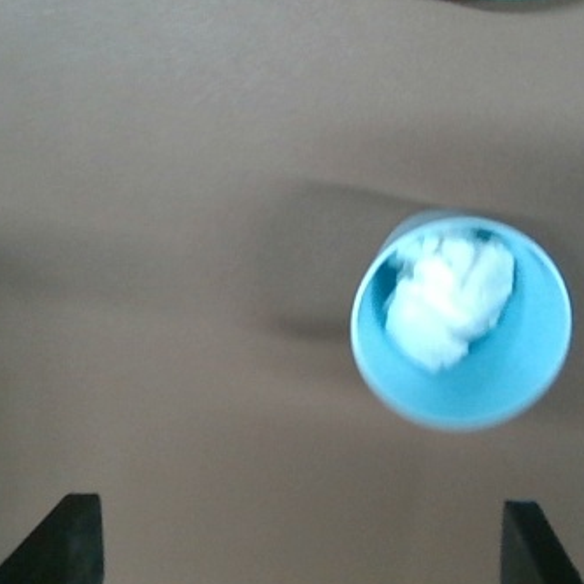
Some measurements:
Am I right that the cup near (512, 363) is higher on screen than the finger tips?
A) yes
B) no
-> A
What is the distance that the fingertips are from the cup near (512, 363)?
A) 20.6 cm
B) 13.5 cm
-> B
